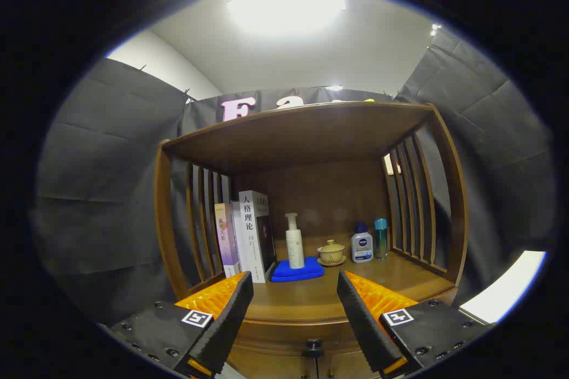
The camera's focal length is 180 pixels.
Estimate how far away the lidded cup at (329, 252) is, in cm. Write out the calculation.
Physical size ≈ 7.8 cm
Opposite edges: (318, 253), (345, 252)
Apparent size = √((345 - 318)² + (253 - 252)²) = 27 px
Distance = focal length · physical size / apparent size = 180 · 7.8 / 27 = 52.0 cm
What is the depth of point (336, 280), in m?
0.38
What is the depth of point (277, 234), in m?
0.59
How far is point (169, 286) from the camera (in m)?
0.65
